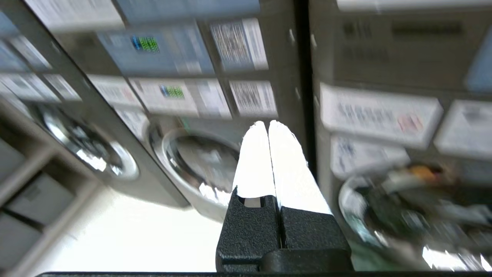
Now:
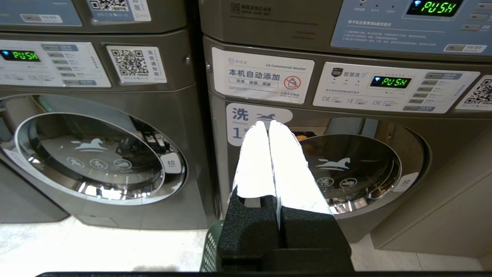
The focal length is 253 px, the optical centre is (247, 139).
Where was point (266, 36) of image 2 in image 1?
[378, 74]
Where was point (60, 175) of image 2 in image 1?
[188, 175]
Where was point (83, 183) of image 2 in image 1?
[202, 184]
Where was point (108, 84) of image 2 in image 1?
[228, 111]
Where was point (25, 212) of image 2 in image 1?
[162, 196]
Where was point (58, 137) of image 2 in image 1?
[191, 149]
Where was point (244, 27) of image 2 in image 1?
[355, 66]
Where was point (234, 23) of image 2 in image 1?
[344, 62]
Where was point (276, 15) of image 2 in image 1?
[392, 55]
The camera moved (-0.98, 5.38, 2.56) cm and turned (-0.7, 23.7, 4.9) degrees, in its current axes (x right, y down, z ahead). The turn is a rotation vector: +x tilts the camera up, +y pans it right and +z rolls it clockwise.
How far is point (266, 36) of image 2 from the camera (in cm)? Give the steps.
Same point in image 1: (378, 74)
Lens distortion: small
Without the rotation = (378, 74) rotated by (0.7, -23.7, -4.9) degrees = (258, 72)
Disparity in y = 72 - 36 = 36 px
Pixels from centre = 72 - 139 = -67 px
Depth = (focal length * move down - pixels from centre * move ahead) / disparity = (253 * 5.38 - (-67) * 2.56) / 36 = (1361.14 - (-171.52)) / 36 = 1532.66 / 36 = 42.6 cm
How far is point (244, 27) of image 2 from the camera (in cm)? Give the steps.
Same point in image 1: (355, 66)
Lens distortion: small
Without the rotation = (355, 66) rotated by (0.7, -23.7, -4.9) degrees = (239, 64)
Disparity in y = 64 - 27 = 37 px
Pixels from centre = 64 - 139 = -75 px
Depth = (focal length * move down - pixels from centre * move ahead) / disparity = (253 * 5.38 - (-75) * 2.56) / 37 = (1361.14 - (-192)) / 37 = 1553.14 / 37 = 42.0 cm
